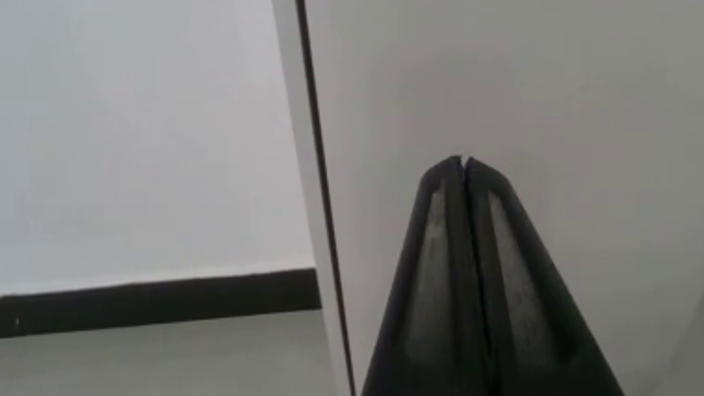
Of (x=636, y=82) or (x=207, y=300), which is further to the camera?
(x=207, y=300)

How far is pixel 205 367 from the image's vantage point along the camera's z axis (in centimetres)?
66.7

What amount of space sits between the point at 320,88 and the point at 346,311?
5.24 inches

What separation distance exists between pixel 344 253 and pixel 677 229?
17.6 cm

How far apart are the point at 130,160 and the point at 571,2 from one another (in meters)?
0.46

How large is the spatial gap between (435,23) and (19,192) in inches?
20.21

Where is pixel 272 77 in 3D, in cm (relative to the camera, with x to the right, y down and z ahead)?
(-6.6, -10.2, 52.6)

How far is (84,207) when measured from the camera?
0.61 m

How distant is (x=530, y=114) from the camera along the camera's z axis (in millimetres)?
250

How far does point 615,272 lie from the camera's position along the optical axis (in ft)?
1.06

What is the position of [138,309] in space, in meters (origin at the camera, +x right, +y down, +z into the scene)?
(-0.232, 0.123, 0.691)

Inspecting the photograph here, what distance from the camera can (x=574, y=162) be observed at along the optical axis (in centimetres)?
26.9

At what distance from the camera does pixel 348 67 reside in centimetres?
22.7

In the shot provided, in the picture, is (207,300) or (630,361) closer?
(630,361)

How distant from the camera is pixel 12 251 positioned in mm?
647

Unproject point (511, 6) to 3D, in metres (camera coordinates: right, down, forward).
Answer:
(0.059, -0.070, 0.218)

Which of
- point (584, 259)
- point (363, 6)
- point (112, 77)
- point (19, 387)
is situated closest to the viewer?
point (363, 6)

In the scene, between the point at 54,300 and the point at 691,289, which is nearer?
the point at 691,289

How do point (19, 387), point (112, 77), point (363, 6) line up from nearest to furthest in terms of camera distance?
point (363, 6) → point (112, 77) → point (19, 387)

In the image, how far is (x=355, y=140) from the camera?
249mm

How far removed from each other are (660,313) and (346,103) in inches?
9.73

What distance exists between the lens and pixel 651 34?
9.04 inches

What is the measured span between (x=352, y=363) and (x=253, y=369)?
34.2 centimetres
